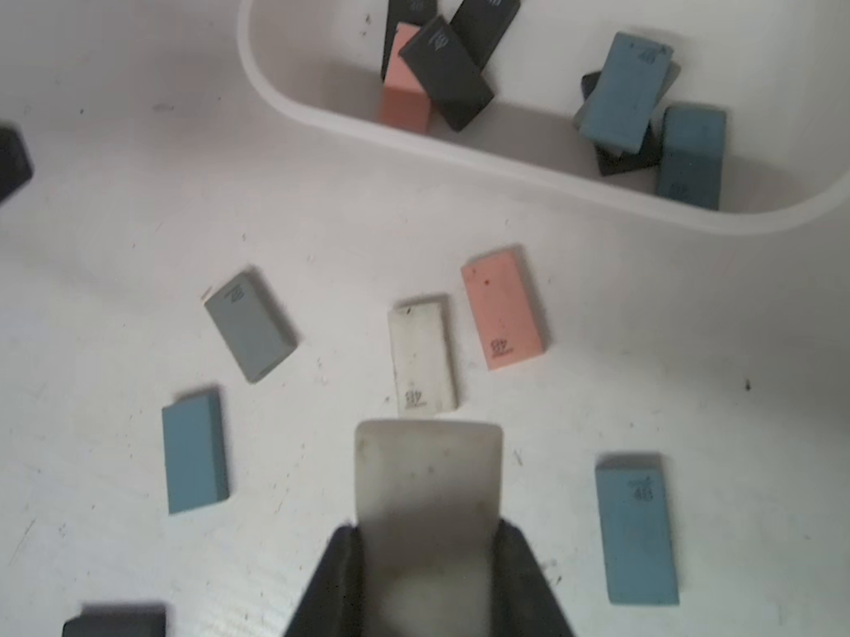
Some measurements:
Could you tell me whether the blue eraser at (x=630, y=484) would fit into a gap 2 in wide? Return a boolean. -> True
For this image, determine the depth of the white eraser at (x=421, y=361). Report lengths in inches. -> 9.5 in, roughly.
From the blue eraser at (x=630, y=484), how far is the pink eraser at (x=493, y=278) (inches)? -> I'd say 3.6 in.
